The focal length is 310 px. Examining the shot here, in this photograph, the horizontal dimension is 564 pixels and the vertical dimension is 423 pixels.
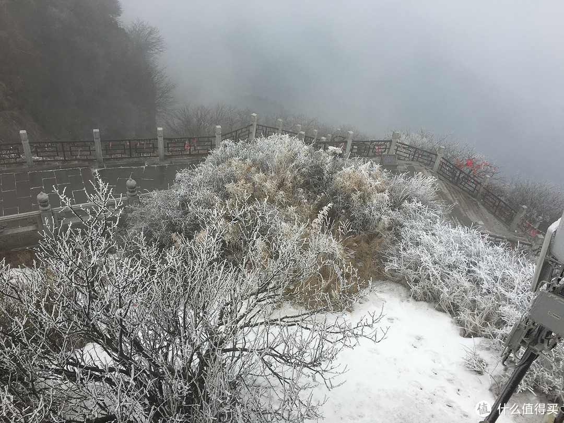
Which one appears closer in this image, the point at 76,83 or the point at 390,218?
the point at 390,218

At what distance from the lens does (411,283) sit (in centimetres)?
675

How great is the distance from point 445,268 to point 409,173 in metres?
9.47

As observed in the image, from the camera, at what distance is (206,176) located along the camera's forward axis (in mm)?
8984

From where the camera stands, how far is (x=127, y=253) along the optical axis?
7.64 m

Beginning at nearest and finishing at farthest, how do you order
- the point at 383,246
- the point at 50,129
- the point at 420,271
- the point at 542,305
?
the point at 542,305 → the point at 420,271 → the point at 383,246 → the point at 50,129

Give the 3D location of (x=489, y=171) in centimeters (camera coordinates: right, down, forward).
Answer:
(1805, -347, 2736)

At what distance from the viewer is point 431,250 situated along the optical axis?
7.08 metres

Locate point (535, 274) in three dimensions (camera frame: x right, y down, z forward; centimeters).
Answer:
(238, 59, 296)

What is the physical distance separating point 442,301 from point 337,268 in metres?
2.40

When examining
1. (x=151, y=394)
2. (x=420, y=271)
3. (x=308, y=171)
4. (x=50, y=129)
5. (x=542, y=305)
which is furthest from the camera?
(x=50, y=129)

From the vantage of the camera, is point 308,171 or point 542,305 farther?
point 308,171

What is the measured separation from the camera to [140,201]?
9641 mm

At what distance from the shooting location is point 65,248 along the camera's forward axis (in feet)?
11.0

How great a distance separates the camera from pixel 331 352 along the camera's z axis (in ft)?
11.9

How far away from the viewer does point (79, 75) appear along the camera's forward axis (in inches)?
949

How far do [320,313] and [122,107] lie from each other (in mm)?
27957

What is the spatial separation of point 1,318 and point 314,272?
4710 millimetres

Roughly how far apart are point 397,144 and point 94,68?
23.9 metres

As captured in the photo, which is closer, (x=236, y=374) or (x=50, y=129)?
(x=236, y=374)

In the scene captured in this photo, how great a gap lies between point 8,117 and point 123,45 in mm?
11838

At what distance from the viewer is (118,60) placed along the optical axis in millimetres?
27094

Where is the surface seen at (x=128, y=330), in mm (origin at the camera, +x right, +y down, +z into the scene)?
(-1607, 1241, 3287)
